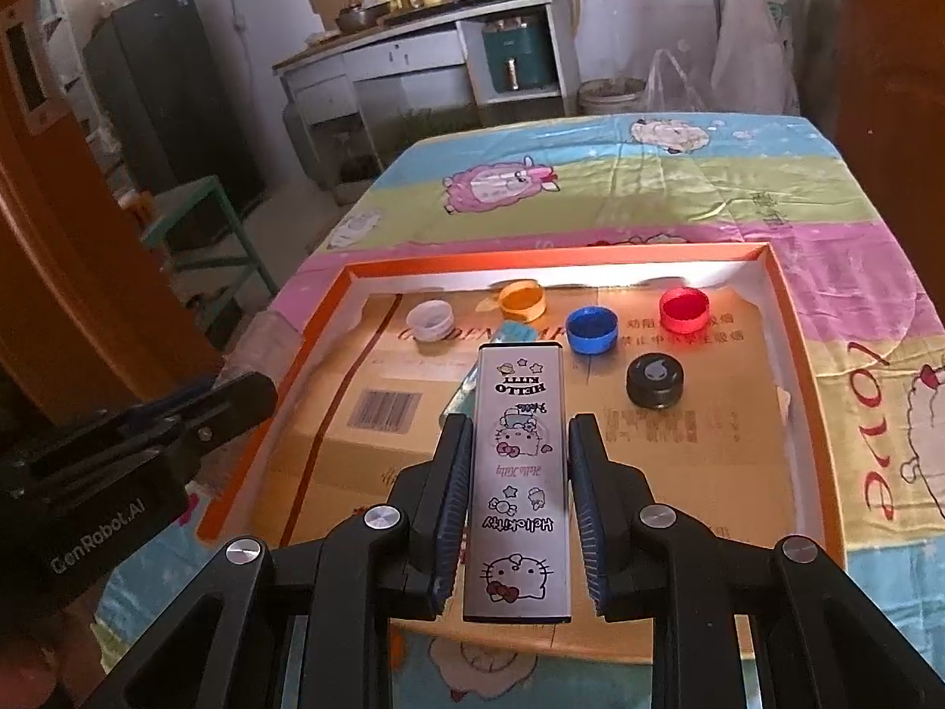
Query: To keep a tool well away from the white cap at x=430, y=318, on which side of the red cap at x=684, y=310 should it wait, left or right in the image?
1) left
2) right
Result: 2) right
Query: If the blue cap at x=592, y=330 tows the white cap at x=430, y=318 behind it, which way is the pair heading in the image, right or left?
1) right
2) left
Result: 1) right
Query: Viewing this photo the right way up, on which side of the orange cap at x=522, y=299 does the red cap at x=684, y=310 appear: left or right?
1) right
2) left
Result: 1) right
